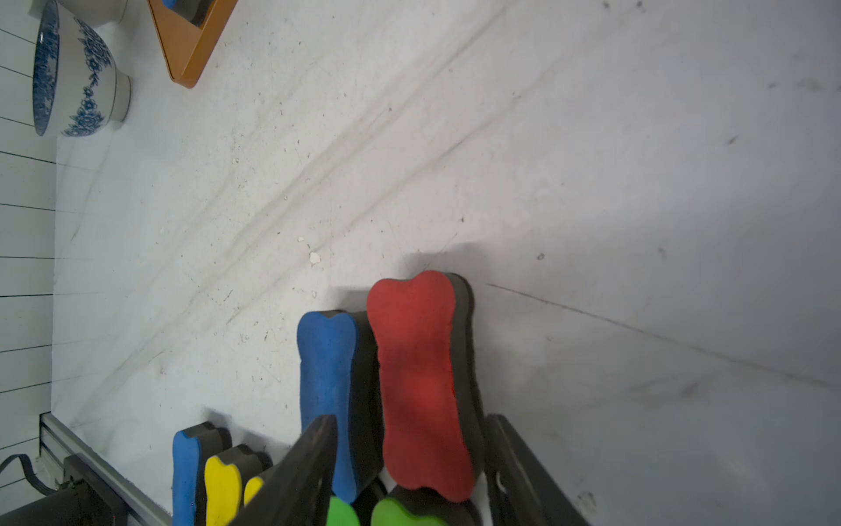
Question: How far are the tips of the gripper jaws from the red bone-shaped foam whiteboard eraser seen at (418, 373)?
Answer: 0.017 metres

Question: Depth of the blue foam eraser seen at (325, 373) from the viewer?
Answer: 0.129 metres

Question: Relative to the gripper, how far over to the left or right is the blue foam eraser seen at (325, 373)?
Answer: left by 0.038 metres

